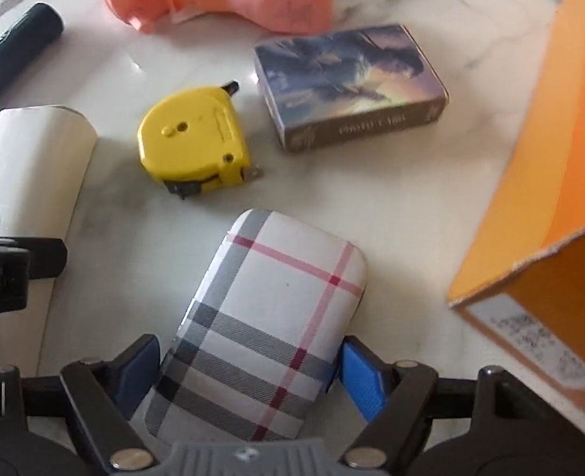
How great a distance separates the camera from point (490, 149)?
0.618ft

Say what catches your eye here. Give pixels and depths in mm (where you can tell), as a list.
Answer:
- yellow tape measure [196, 140]: 159 mm
- plaid glasses case [268, 332]
- picture-printed card box [353, 87]: 170 mm
- open orange box [576, 146]

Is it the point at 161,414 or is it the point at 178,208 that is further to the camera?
the point at 178,208

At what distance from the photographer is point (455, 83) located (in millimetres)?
202

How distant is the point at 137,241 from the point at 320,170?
0.296 ft

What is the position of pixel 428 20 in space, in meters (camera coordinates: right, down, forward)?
(0.092, -0.140, 0.220)

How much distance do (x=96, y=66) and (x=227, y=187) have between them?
128mm

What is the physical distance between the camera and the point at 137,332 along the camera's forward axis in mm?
159

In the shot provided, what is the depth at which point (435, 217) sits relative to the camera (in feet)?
0.578

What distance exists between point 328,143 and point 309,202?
0.093 feet

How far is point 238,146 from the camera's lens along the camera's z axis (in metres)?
0.158

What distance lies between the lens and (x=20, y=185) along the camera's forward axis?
0.149m

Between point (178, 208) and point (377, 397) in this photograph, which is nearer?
point (377, 397)

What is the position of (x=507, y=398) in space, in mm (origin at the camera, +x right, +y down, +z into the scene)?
(50, 36, 76)

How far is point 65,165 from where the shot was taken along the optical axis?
6.23 inches

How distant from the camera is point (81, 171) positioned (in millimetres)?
172

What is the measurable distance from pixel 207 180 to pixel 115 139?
0.227ft

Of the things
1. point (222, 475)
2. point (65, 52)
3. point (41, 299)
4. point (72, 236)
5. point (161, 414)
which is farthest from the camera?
point (65, 52)
